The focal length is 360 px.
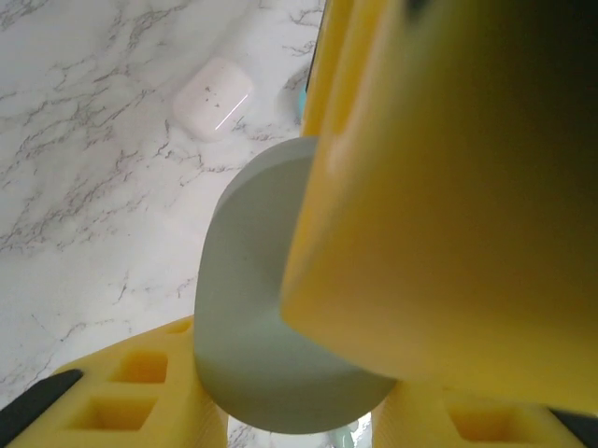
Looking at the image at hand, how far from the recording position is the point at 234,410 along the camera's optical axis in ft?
0.213

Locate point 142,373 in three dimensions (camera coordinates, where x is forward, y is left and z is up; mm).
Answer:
(66, 28, -28)

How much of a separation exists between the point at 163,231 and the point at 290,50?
0.170 meters

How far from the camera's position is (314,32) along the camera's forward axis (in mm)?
287

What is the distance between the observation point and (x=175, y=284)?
26.4 cm

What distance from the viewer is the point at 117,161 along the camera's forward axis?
26.6cm

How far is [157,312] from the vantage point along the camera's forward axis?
0.261 metres

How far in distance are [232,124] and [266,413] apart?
23.2 cm

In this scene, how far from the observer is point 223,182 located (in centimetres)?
27.2

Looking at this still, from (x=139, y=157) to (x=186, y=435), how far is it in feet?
0.822

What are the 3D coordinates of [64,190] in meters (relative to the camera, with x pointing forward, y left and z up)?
(0.261, 0.169, 0.023)

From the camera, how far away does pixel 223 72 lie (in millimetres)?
257

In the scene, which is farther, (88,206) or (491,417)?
(88,206)

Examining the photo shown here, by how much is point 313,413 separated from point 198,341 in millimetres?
24

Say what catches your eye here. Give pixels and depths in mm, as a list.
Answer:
- pale case (252,308): 58 mm

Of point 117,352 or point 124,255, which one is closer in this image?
point 117,352

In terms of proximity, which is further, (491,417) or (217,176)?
(217,176)

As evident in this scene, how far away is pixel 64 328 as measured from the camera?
254mm
